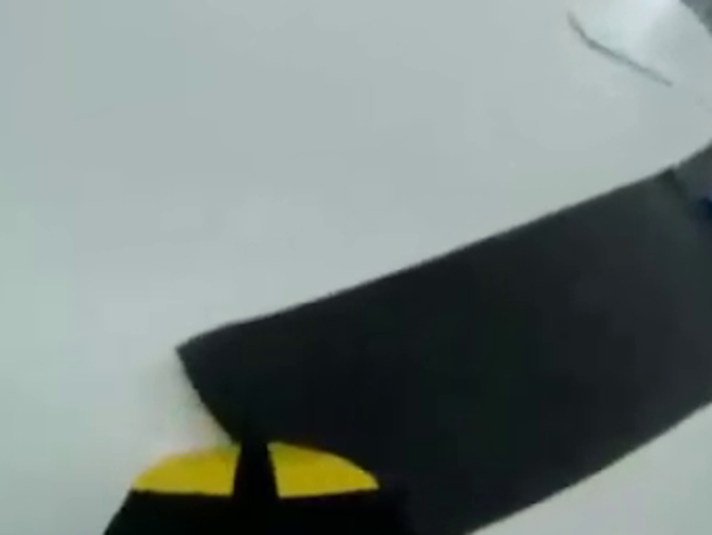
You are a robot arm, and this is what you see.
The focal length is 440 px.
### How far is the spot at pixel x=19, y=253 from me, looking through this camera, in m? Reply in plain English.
The spot at pixel x=19, y=253 has a depth from the camera of 0.126m.

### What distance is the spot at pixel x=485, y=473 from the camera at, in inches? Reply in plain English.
The camera sees the spot at pixel x=485, y=473 at a depth of 5.2in.

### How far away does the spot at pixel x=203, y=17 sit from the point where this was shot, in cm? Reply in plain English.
The camera sees the spot at pixel x=203, y=17 at a depth of 21.3cm.

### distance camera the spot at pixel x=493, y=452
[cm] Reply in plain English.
In camera coordinates, the spot at pixel x=493, y=452 has a depth of 13.5cm.

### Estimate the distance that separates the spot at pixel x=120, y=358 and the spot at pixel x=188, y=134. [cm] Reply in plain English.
The spot at pixel x=188, y=134 lies at a distance from the spot at pixel x=120, y=358 of about 9.7cm.

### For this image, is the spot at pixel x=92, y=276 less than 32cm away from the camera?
Yes.

